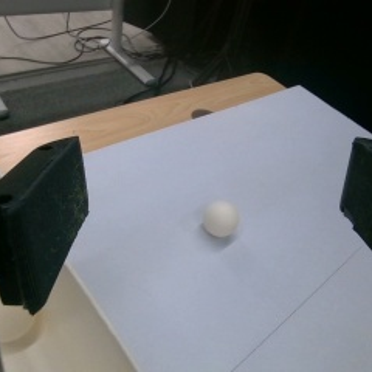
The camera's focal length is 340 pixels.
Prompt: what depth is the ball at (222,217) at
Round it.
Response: Approximately 36 centimeters.

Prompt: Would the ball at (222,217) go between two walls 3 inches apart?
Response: Yep.

